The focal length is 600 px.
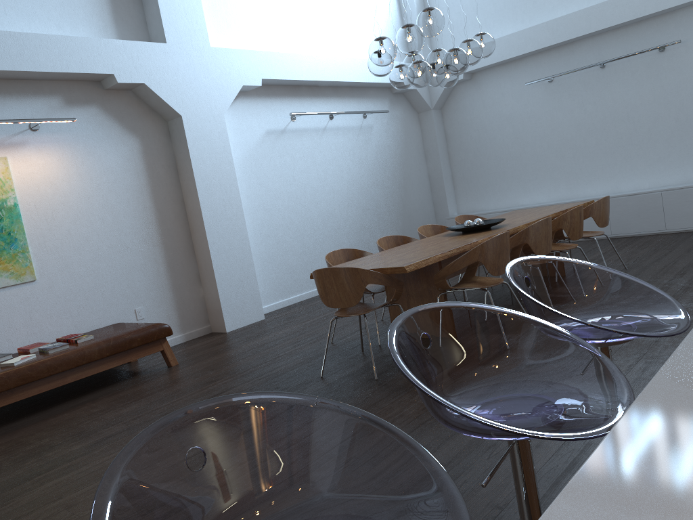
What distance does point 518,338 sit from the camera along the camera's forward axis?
1509 millimetres

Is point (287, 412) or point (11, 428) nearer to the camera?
point (287, 412)

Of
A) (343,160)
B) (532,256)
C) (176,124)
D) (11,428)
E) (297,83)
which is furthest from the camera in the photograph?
(343,160)

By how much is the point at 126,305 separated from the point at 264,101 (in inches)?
132

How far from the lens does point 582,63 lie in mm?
9105

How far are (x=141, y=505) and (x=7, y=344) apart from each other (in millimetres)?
5554

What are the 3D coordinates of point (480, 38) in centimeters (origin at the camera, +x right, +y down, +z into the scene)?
(125, -207, 560)

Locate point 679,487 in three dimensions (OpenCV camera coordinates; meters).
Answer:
(0.44, 0.30, 0.79)

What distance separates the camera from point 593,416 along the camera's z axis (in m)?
1.20

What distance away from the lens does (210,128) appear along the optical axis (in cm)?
708

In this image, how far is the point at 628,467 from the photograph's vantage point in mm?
860

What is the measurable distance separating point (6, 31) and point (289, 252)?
163 inches

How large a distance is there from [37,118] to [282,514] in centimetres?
601

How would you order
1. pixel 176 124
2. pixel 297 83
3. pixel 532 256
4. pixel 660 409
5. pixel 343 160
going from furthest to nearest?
pixel 343 160 → pixel 297 83 → pixel 176 124 → pixel 532 256 → pixel 660 409

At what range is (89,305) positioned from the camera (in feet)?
20.3

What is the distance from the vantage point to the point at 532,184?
1000 cm

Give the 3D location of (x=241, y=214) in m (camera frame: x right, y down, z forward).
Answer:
(-1.28, -0.56, 7.34)

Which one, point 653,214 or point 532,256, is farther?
point 653,214

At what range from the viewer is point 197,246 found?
7096 mm

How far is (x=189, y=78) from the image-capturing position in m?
6.90

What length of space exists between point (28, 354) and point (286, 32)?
18.2 feet

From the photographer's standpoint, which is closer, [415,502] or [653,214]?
[415,502]

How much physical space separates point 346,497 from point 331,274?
334cm
